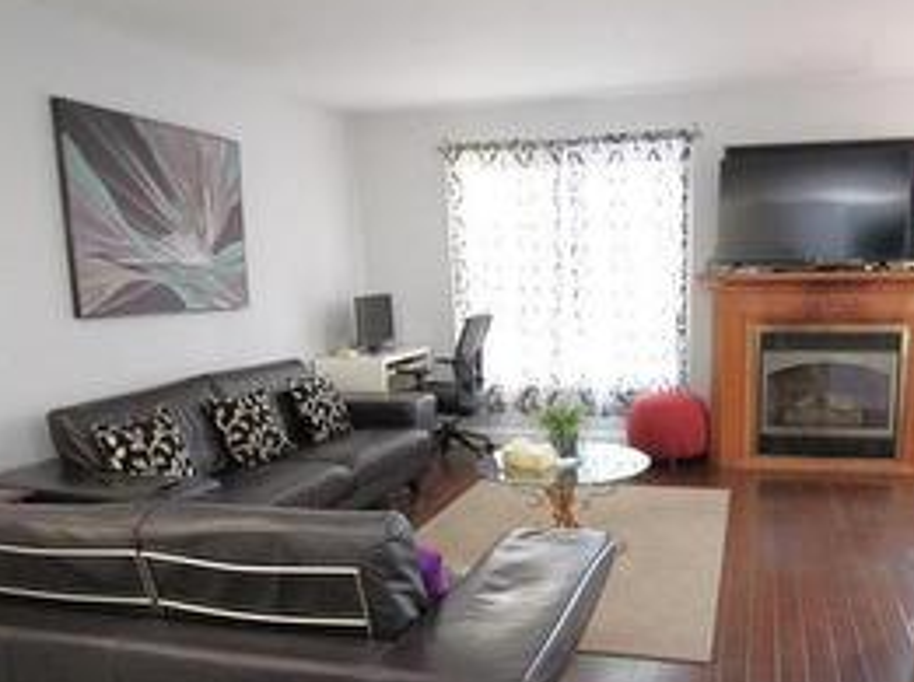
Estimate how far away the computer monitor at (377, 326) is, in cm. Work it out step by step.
Edges: (374, 293), (374, 353)
Actual span ≈ 41.5 cm
Span in the image = 353 - 293 = 60 px
Focal length ≈ 800 px
Depth = focal length · actual span / span in the image = 800 · 41.5 / 60 = 553.3 cm
